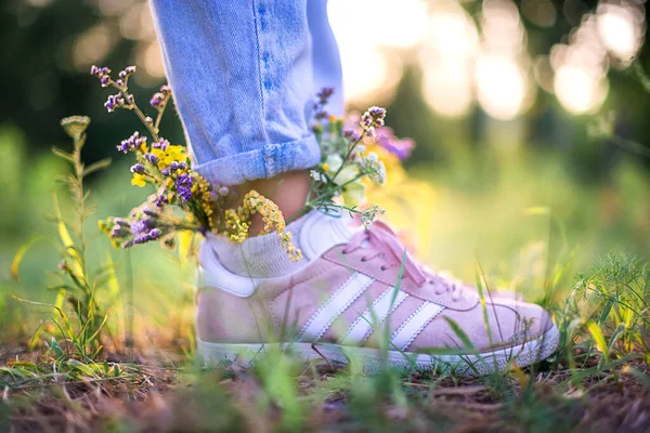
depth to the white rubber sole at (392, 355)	0.623 meters
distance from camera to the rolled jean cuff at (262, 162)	0.620 meters
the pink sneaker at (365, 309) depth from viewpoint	0.636 meters
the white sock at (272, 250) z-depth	0.634 meters
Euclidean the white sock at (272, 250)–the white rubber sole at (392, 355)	0.118 meters
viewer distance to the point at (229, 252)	0.653 meters
